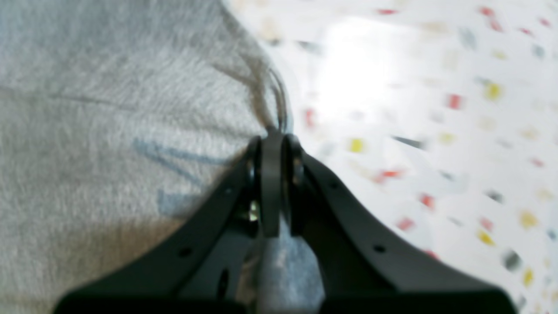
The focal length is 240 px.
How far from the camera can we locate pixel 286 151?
4.19 inches

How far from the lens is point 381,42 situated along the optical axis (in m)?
0.144

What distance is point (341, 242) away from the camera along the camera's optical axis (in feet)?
0.214

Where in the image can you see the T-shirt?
[109,131]

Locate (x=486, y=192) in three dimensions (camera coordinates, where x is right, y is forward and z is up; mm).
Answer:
(133, 152, -22)

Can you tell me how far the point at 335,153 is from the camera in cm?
14.4

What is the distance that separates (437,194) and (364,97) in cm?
7.7

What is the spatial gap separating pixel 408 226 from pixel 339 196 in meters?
0.102

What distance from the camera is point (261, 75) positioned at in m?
0.116

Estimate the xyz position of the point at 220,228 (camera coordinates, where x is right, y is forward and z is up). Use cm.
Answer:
(-1.6, 6.5, -1.9)

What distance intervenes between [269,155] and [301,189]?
1.9 cm

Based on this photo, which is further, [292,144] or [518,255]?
[518,255]

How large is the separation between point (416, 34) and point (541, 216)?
0.473ft

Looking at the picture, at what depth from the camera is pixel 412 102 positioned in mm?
147

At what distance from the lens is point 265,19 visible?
0.444ft

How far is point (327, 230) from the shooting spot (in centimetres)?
7.4

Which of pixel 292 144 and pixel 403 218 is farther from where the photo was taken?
pixel 403 218
